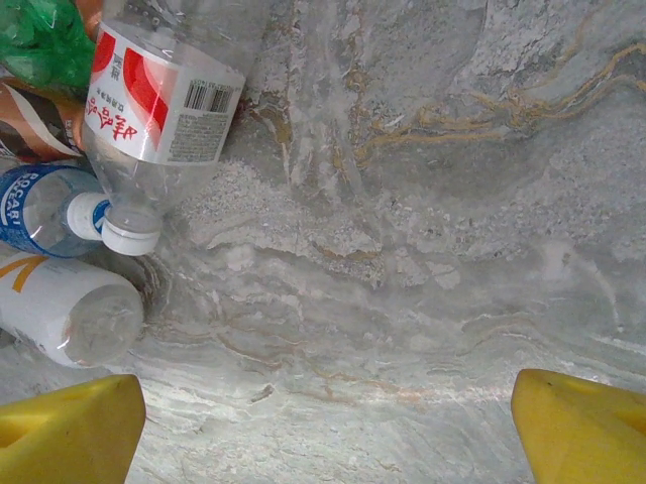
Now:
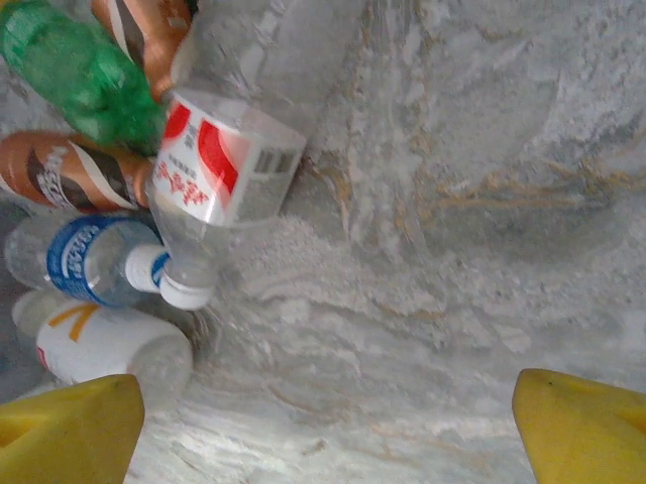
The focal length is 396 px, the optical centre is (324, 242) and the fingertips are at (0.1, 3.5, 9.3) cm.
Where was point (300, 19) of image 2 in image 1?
out of view
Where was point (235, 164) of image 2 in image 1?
[164, 97]
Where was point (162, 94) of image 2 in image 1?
[94, 28]
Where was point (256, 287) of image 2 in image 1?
[204, 236]
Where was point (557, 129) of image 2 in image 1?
[485, 59]
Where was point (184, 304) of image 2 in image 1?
[126, 250]
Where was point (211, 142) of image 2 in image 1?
[137, 73]
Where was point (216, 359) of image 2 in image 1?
[168, 311]
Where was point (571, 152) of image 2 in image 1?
[498, 83]
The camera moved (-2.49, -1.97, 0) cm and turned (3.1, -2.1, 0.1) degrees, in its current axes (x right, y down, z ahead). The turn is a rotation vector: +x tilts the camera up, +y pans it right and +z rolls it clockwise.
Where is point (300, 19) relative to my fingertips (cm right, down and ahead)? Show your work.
Same point in image 1: out of view, so can't triangulate
Estimated depth ≈ 21.5 cm
Right of the camera ≈ -1.3 cm
Down from the camera ≈ -12.3 cm
From the fingertips = (right, down, depth) - fingertips = (-1.3, -12.3, 21.5) - (0.1, 3.5, 9.3) = (-1.4, -15.8, 12.2) cm
Between the fingers? no
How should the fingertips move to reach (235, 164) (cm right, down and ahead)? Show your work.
Same point in image 1: (164, 97)
Lens distortion: small
With the camera's turn undone = (164, 97) rotated by (-3.1, 2.1, -0.1) degrees = (183, 123)
Shift in x = 183 - 235 = -52 px
Pixels from centre = 183 - 324 = -141 px
Depth = (focal length × move right - pixels from centre × move ahead) / shift = (396 × (-2.49) - (-141) × 0) / (-52) = (-986.04 - 0) / (-52) = -986.04 / (-52) = 19.0 cm
Right of the camera = (x - centre x) × depth / focal length = (235 - 324) × 19.0 / 396 = -4.3 cm
Down from the camera = (y - centre y) × depth / focal length = (164 - 242) × 19.0 / 396 = -3.7 cm
From the fingertips = (right, down, depth) - fingertips = (-4.3, -3.7, 19.0) - (0.1, 3.5, 9.3) = (-4.4, -7.2, 9.7) cm
Between the fingers? no
